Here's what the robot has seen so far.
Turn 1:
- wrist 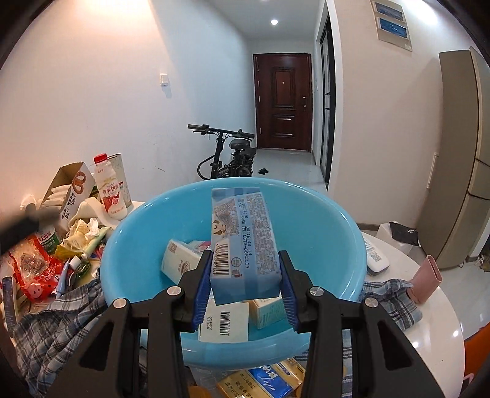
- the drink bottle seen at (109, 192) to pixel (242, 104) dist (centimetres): 287.1
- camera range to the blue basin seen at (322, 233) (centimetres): 23.8
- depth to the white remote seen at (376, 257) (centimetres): 27.5
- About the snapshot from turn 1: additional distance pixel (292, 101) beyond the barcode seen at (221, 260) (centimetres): 315.4
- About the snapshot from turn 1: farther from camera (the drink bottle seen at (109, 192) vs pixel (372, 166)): pixel (372, 166)
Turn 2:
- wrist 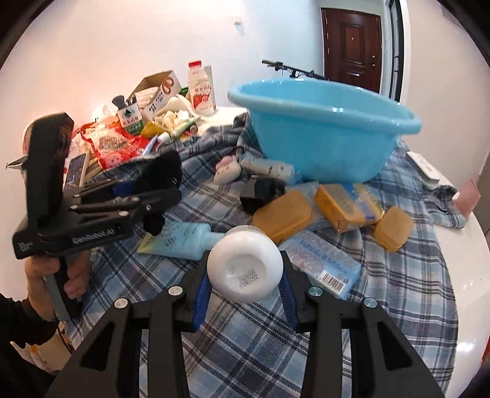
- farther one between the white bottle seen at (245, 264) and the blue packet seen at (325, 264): blue packet
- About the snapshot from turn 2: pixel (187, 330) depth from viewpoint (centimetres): 6.2
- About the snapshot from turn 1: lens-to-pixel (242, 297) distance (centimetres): 10.1
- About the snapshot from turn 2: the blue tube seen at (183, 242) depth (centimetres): 18.3
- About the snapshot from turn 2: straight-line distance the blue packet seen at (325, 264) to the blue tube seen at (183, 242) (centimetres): 13.7
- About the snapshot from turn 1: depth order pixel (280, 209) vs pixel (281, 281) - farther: pixel (280, 209)
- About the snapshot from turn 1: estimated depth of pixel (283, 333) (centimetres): 9.9
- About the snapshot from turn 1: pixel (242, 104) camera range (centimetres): 275.2
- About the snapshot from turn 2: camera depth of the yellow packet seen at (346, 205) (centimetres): 16.8
